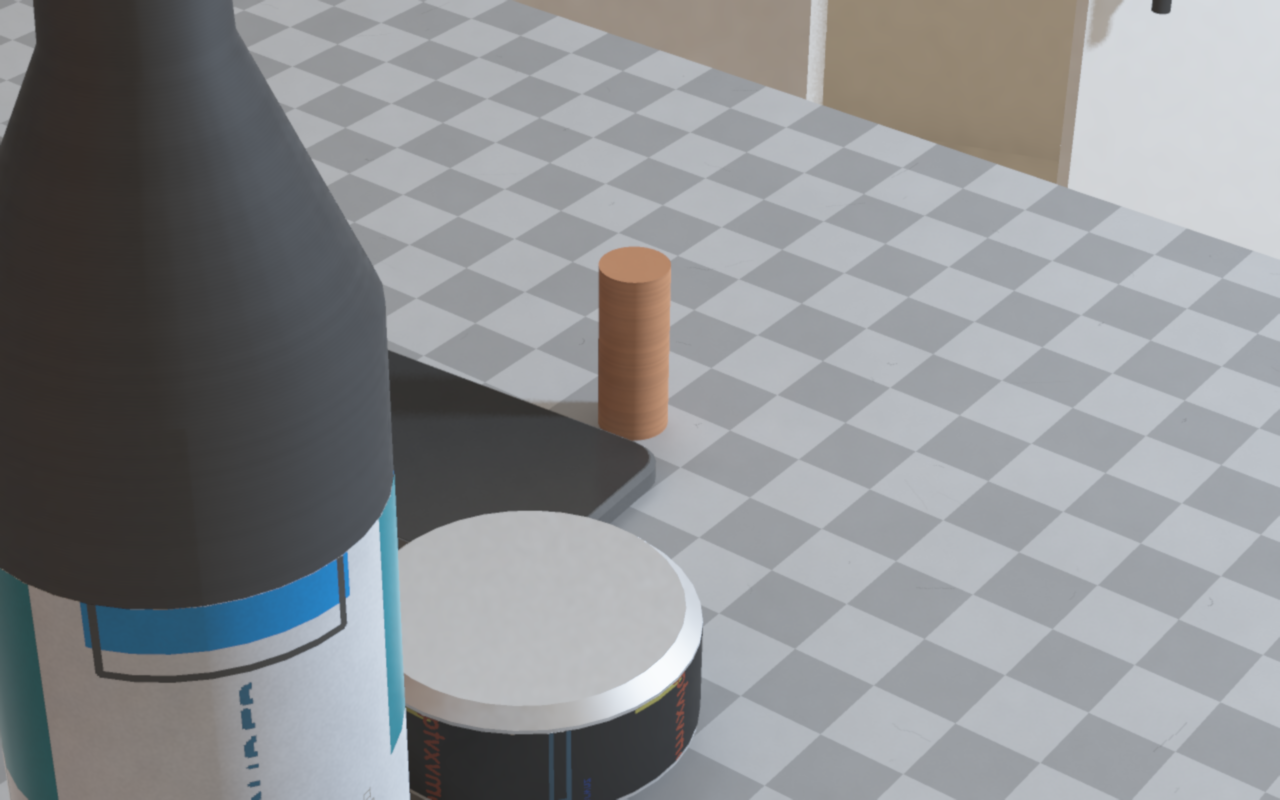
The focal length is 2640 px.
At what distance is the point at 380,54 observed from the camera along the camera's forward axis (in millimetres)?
968

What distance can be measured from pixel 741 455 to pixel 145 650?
0.325 metres

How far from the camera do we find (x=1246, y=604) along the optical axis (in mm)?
694

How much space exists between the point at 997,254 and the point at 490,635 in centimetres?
29.0

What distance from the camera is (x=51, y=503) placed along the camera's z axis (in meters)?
0.434

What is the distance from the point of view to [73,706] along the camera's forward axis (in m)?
0.458

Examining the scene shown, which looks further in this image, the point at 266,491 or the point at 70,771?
the point at 70,771

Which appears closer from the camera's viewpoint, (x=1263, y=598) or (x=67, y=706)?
(x=67, y=706)

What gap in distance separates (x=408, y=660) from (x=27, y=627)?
17.0 cm

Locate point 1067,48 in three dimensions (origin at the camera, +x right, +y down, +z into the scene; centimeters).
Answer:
(34.9, -28.7, 215.3)

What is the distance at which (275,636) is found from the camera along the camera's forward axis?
0.452 m

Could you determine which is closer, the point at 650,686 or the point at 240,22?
the point at 650,686

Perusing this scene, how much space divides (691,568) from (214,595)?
276 millimetres

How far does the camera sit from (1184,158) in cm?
157.0

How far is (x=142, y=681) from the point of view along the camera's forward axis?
450 mm

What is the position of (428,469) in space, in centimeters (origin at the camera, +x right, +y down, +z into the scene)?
(-5.8, 1.9, 72.8)

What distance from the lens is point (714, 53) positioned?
1687 millimetres
